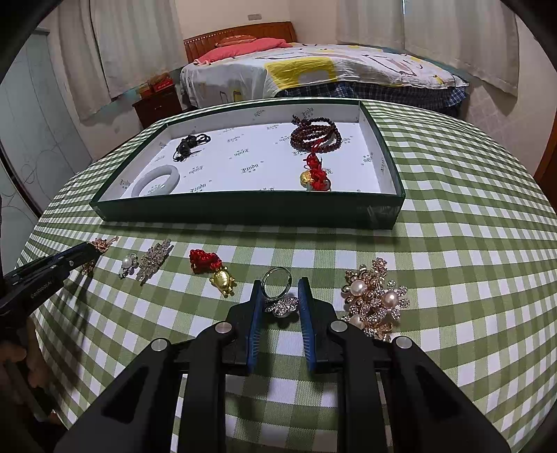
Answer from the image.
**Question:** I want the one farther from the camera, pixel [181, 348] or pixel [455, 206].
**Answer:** Pixel [455, 206].

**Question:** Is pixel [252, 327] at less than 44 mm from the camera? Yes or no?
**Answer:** No.

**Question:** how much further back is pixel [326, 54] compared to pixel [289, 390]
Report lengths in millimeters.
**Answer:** 462 mm.

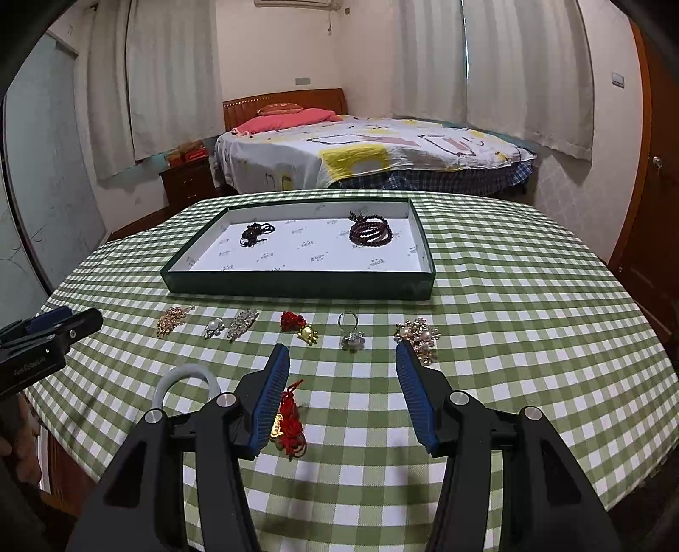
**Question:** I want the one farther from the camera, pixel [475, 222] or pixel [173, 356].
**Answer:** Pixel [475, 222].

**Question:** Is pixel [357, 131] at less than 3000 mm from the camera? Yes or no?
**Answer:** Yes.

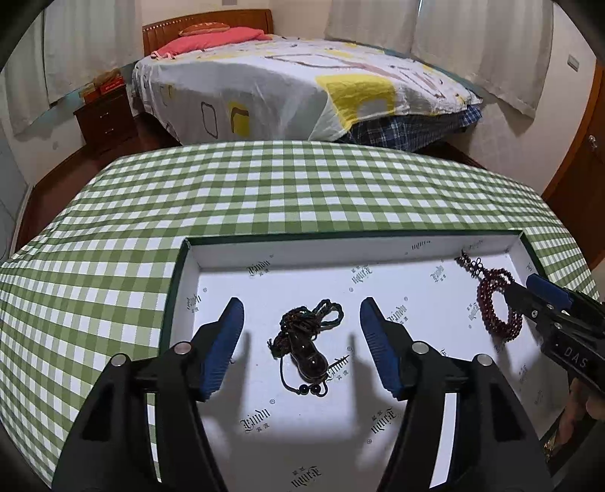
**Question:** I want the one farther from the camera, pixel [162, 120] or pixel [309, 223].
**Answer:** Pixel [162, 120].

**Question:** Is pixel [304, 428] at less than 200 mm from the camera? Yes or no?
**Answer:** Yes.

